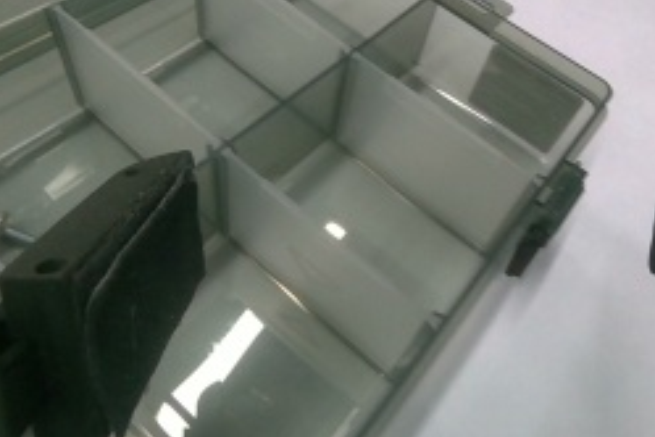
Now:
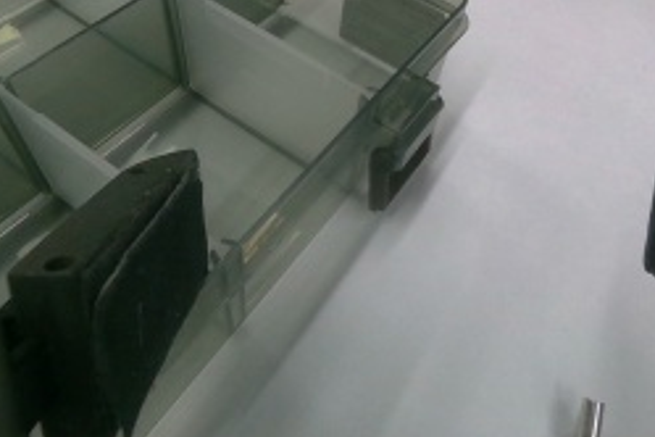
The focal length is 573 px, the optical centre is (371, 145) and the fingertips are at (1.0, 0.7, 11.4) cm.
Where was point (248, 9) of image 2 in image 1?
[395, 72]
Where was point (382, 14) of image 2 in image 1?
[518, 89]
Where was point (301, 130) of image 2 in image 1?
[447, 195]
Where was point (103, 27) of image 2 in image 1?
[300, 96]
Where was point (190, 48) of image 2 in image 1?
[353, 111]
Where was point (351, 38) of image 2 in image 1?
[480, 104]
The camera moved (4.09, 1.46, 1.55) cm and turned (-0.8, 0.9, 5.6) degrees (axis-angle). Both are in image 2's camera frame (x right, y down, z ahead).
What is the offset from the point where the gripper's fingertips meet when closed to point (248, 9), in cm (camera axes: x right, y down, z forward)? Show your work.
Match in image 1: (395, 72)
Lens distortion: small
With the camera's turn undone = (395, 72) rotated by (0.8, -0.9, -5.6) degrees = (378, 62)
Disparity in x = 378 - 248 = 130 px
Pixels from centre = 378 - 371 = 7 px
Depth = (focal length · move right - pixels from centre · move ahead) / disparity = (573 · 4.09 - 7 · 1.55) / 130 = (2343.57 - 10.85) / 130 = 2332.72 / 130 = 17.9 cm
Right of the camera = (x - centre x) · depth / focal length = (248 - 371) · 17.9 / 573 = -3.8 cm
Down from the camera = (y - centre y) · depth / focal length = (9 - 145) · 17.9 / 573 = -4.2 cm
Offset = (right, down, depth) - fingertips = (-3.8, -4.2, 17.9) - (1.0, 0.7, 11.4) = (-4.8, -4.9, 6.5) cm
Between the fingers? no
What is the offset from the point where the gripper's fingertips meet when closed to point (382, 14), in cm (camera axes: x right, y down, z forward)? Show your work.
Match in image 1: (518, 89)
Lens distortion: small
With the camera's turn undone = (518, 89) rotated by (0.8, -0.9, -5.6) degrees = (502, 68)
Disparity in x = 502 - 382 = 120 px
Pixels from centre = 502 - 371 = 131 px
Depth = (focal length · move right - pixels from centre · move ahead) / disparity = (573 · 4.09 - 131 · 1.55) / 120 = (2343.57 - 203.05) / 120 = 2140.52 / 120 = 17.8 cm
Right of the camera = (x - centre x) · depth / focal length = (382 - 371) · 17.8 / 573 = 0.3 cm
Down from the camera = (y - centre y) · depth / focal length = (14 - 145) · 17.8 / 573 = -4.1 cm
Offset = (right, down, depth) - fingertips = (0.3, -4.1, 17.8) - (1.0, 0.7, 11.4) = (-0.7, -4.8, 6.4) cm
Between the fingers? no
